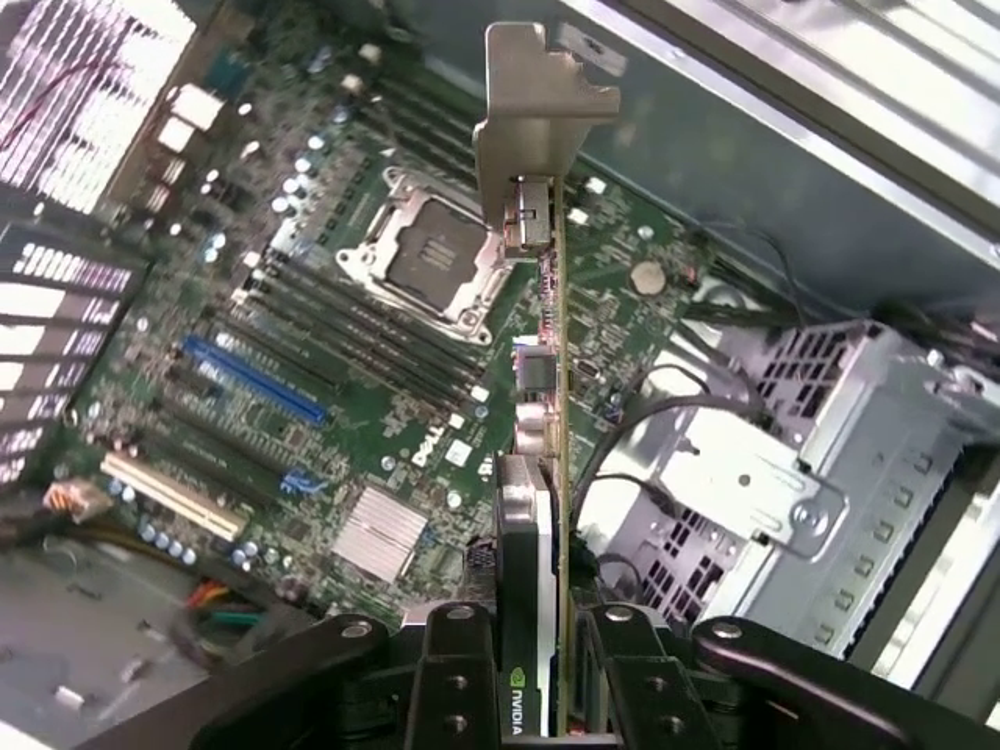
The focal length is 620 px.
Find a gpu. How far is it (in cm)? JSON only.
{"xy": [542, 471], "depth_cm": 14.3}
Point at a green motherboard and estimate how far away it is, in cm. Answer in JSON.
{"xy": [314, 313], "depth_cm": 35.8}
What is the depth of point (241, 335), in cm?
35.7
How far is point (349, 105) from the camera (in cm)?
35.5
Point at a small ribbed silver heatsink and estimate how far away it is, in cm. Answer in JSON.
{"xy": [378, 533], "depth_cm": 35.6}
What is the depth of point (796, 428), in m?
0.306
